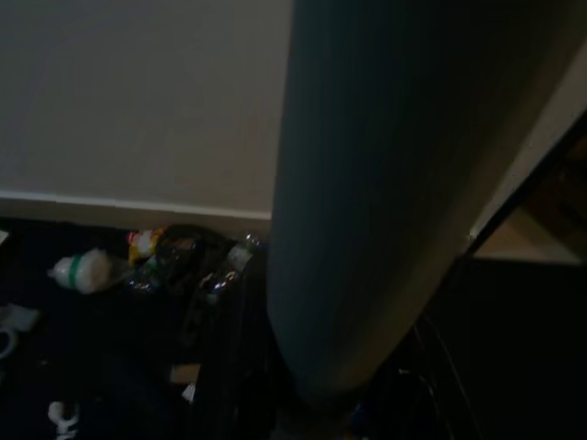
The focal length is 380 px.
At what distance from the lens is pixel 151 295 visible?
2.227 feet

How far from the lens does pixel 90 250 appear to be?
683 mm

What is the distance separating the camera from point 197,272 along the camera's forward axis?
27.31 inches

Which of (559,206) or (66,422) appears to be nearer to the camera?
(66,422)

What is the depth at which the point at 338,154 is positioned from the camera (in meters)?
0.05

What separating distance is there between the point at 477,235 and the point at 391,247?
787mm

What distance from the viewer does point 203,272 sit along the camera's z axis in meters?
0.69

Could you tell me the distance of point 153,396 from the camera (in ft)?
1.89

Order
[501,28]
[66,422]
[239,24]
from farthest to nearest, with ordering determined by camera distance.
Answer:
1. [66,422]
2. [239,24]
3. [501,28]

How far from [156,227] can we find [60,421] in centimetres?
35.4

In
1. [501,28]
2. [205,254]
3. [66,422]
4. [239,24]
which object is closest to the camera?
[501,28]

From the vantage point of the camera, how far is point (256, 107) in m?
0.51

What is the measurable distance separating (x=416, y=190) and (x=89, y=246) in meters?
0.80

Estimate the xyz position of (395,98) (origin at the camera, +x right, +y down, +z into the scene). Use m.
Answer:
(0.011, -0.013, 0.040)

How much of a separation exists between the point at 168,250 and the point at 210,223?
0.10 metres

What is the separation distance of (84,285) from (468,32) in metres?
0.73

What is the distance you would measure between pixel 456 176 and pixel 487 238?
792 millimetres

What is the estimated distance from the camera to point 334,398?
0.07 m

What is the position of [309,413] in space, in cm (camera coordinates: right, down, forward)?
(0.3, 3.7, 7.1)

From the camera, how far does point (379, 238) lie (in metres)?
0.05

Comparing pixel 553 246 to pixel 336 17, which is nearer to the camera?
pixel 336 17

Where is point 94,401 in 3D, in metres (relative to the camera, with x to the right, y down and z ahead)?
(-0.310, 0.283, 0.580)
